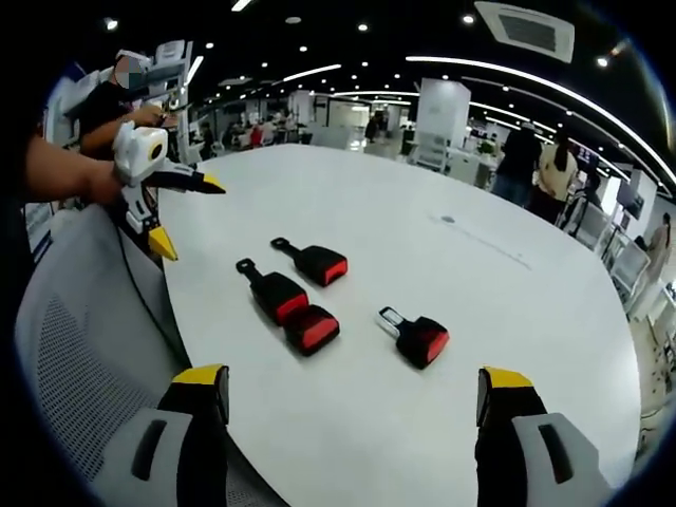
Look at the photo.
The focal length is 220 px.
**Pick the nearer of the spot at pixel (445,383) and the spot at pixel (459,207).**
The spot at pixel (445,383)

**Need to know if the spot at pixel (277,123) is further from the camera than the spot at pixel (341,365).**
Yes

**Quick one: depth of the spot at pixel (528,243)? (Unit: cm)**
51.8 centimeters

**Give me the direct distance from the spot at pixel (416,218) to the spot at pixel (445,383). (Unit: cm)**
43.8 centimeters

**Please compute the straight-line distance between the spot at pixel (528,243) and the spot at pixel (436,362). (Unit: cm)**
56.6 centimeters

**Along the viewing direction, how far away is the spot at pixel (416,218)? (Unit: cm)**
55.9 centimeters

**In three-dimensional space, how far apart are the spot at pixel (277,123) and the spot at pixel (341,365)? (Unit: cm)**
630.5 centimeters

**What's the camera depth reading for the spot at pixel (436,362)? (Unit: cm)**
23.1 centimeters

